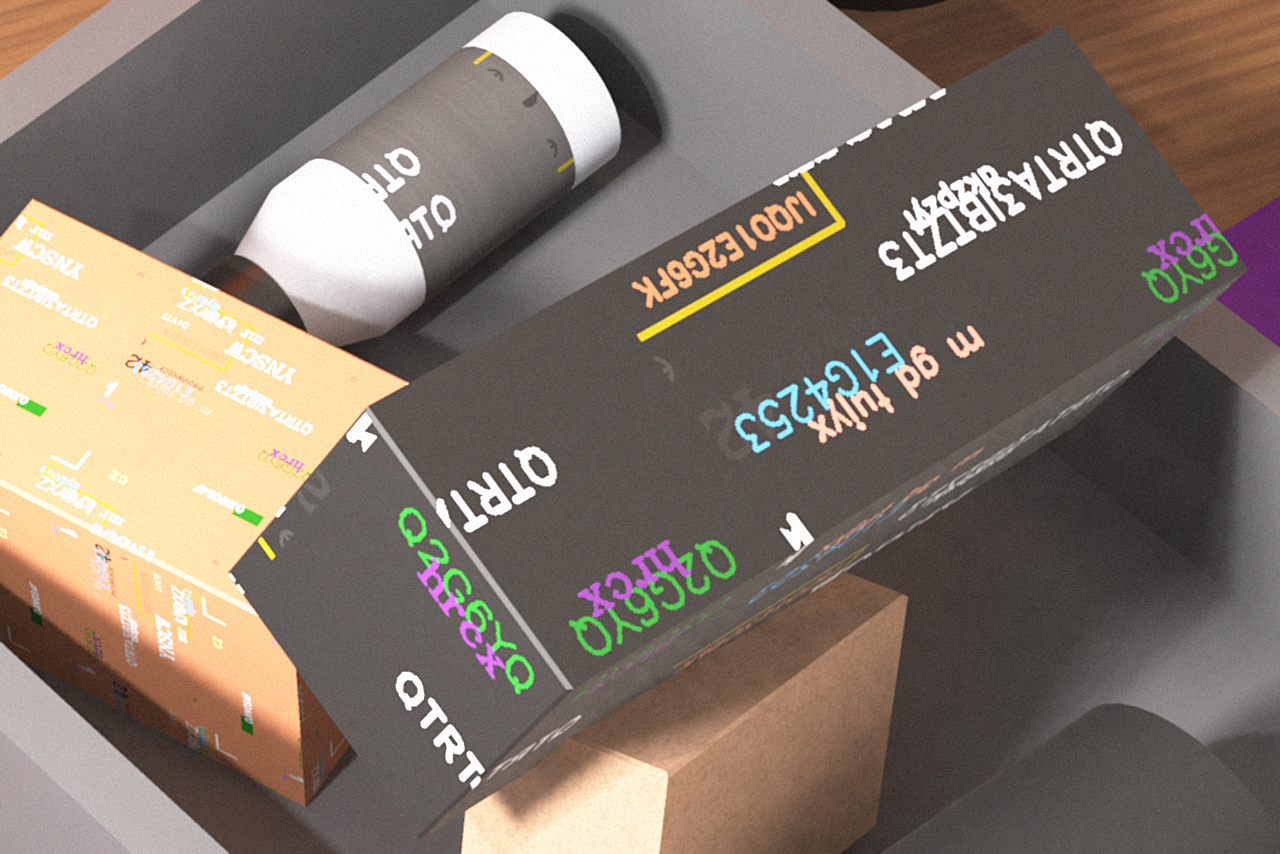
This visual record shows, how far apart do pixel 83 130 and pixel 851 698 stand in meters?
0.224

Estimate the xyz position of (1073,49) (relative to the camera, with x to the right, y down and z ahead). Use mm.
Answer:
(91, -79, 1003)

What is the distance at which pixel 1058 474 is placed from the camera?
1097mm

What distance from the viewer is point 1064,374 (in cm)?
96.0

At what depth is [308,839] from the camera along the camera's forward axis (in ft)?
3.403

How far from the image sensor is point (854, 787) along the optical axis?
101.5 centimetres

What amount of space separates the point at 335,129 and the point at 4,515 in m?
0.175

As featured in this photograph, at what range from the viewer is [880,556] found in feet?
3.552

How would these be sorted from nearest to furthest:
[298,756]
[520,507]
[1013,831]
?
1. [520,507]
2. [1013,831]
3. [298,756]

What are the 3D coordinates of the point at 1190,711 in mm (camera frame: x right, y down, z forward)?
(122, 63, 1061)

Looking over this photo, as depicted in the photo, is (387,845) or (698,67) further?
(698,67)

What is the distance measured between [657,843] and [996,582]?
168 mm

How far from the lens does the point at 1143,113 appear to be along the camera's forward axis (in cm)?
116.3

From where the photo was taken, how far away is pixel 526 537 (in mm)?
883

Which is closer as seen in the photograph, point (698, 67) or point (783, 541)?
point (783, 541)

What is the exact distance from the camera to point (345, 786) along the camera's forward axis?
104.5 centimetres

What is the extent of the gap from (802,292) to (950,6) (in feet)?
0.846
